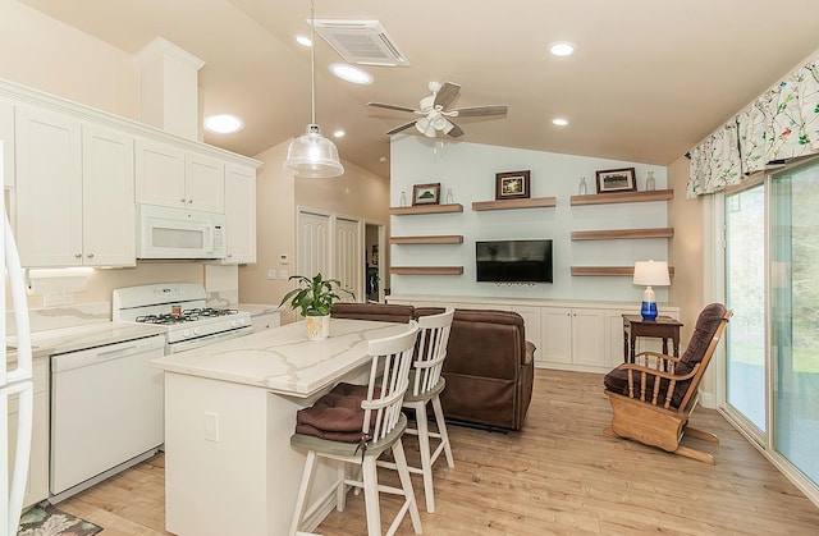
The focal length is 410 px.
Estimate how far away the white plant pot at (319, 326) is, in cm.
236.9
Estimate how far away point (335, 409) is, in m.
1.771
